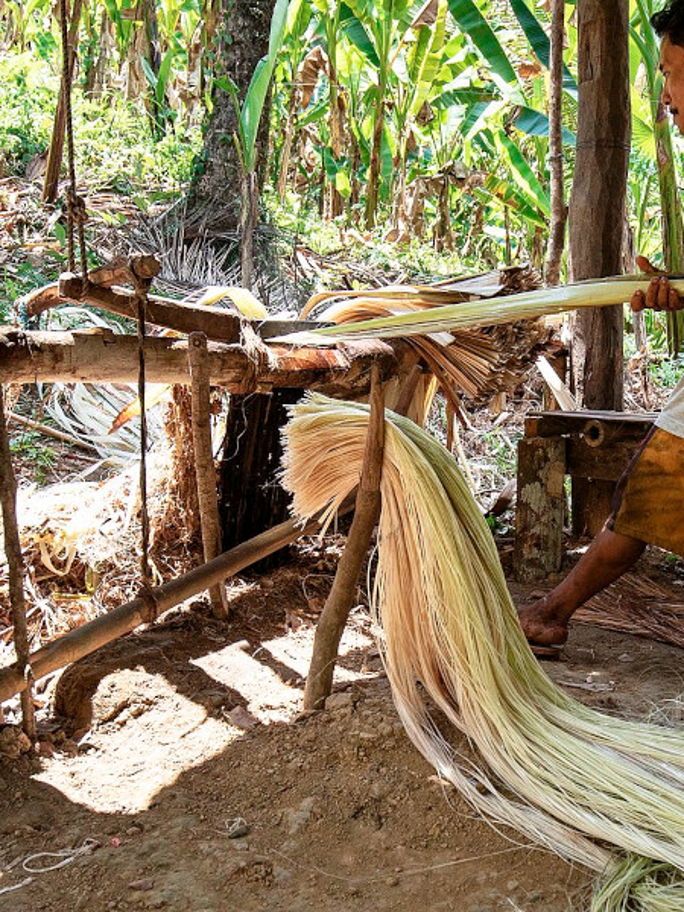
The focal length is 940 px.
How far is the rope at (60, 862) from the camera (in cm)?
180.7
